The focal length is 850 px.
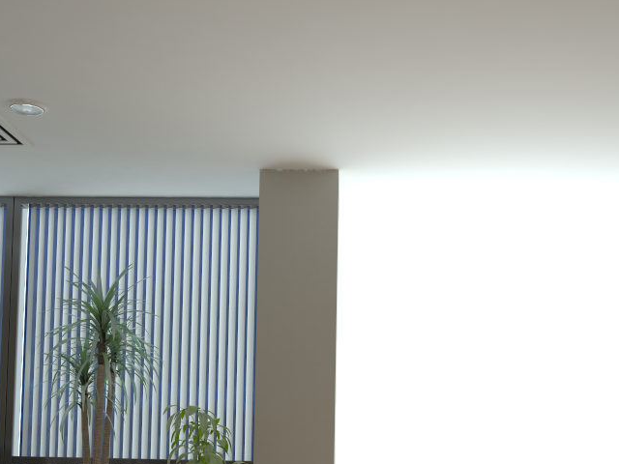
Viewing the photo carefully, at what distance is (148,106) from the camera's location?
5410mm

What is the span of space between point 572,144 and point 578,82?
43.2 inches

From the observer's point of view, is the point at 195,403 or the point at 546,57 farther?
the point at 195,403

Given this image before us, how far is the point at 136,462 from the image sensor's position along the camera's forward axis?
7.05 meters

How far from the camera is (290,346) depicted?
6347 mm

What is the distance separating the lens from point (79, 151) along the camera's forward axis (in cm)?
630

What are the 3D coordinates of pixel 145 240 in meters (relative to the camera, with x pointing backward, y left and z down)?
(-7.60, 1.45, 0.08)

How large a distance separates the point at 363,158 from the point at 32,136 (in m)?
2.31

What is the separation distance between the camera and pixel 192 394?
7243mm

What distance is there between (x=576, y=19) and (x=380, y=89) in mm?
1225

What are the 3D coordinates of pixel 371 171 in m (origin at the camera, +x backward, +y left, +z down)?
(-6.66, -0.48, -0.45)

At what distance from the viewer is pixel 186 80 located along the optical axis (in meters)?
5.00

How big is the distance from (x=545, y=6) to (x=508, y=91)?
101 cm

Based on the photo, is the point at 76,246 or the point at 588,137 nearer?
the point at 588,137

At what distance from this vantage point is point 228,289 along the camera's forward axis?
748 cm

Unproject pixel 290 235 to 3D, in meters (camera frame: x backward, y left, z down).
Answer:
(-6.53, 0.14, 0.03)

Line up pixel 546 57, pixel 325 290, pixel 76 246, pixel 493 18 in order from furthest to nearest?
pixel 76 246, pixel 325 290, pixel 546 57, pixel 493 18

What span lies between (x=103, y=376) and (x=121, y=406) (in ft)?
1.06

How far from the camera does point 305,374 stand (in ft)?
20.7

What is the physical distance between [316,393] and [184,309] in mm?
1711

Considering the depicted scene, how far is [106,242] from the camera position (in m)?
7.55

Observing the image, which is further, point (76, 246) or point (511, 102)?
point (76, 246)

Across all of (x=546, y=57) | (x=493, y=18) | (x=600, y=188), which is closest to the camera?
(x=493, y=18)
